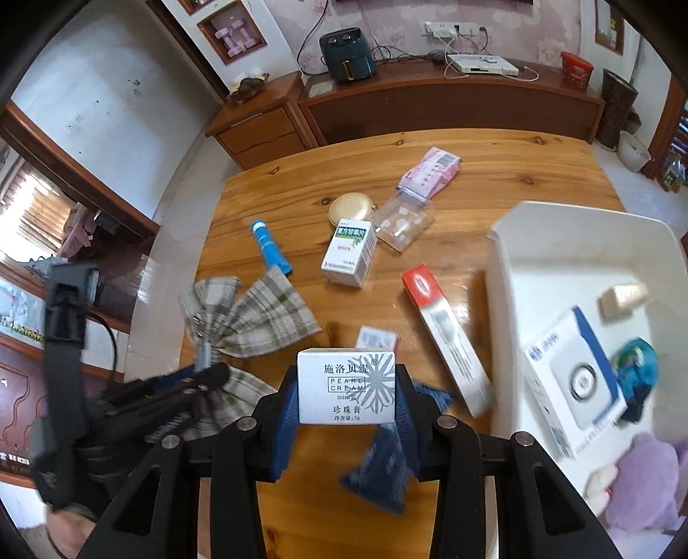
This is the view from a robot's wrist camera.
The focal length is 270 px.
* **camera proximity the surface at (x=185, y=137) vs the surface at (x=299, y=159):** The surface at (x=299, y=159).
* **dist the surface at (x=316, y=231) to the surface at (x=417, y=455):** 29.1 centimetres.
* **distance camera to the surface at (x=287, y=489):** 22.4 centimetres.
* **the surface at (x=551, y=387) range from camera:** 16.0 centimetres.
* **more distant: the surface at (x=417, y=455) or the surface at (x=316, y=231):** The surface at (x=316, y=231).
* **the surface at (x=143, y=281) distance to camera:** 155.4 centimetres.
